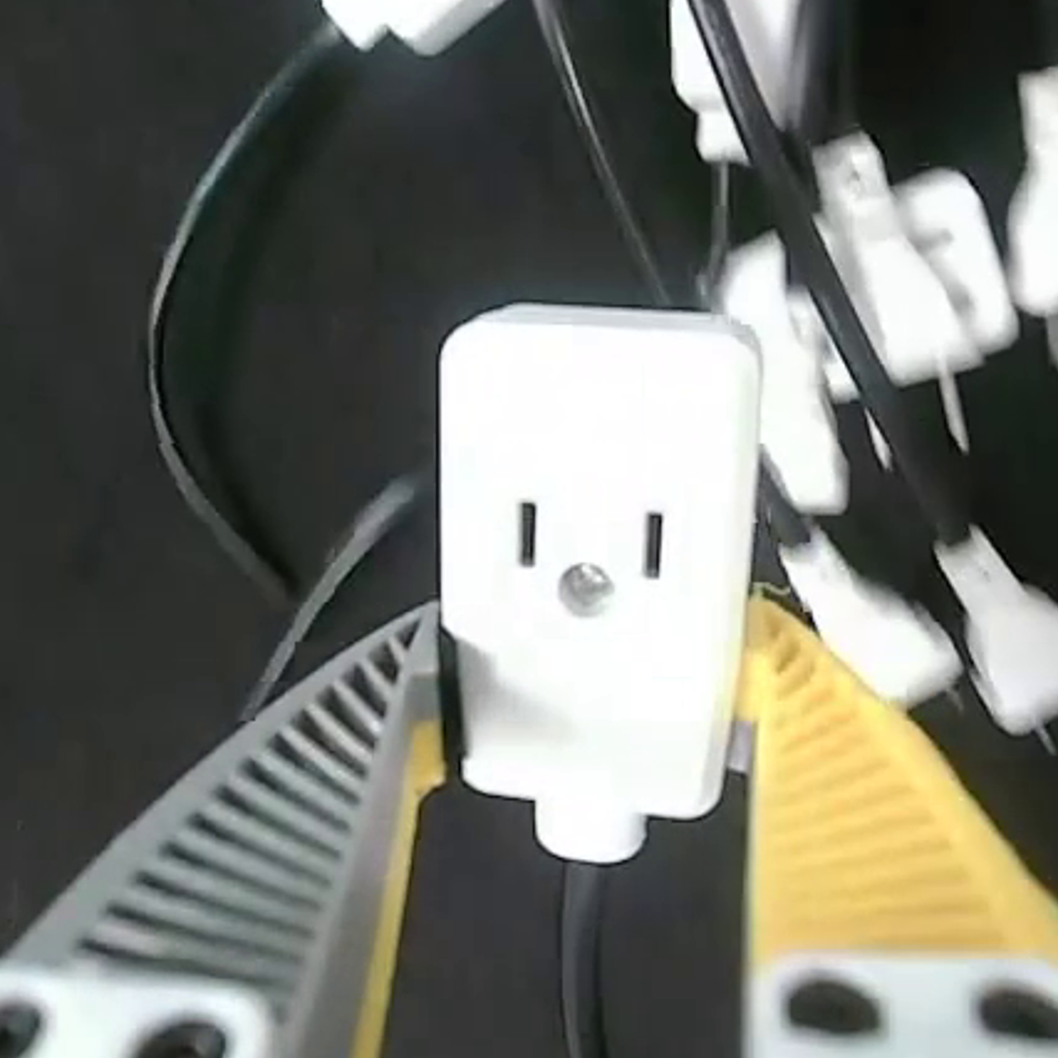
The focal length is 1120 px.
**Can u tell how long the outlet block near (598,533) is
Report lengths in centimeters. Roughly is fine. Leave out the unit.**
6

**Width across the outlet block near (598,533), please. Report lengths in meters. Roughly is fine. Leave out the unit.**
0.03

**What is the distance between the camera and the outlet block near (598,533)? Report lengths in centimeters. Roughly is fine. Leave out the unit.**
12

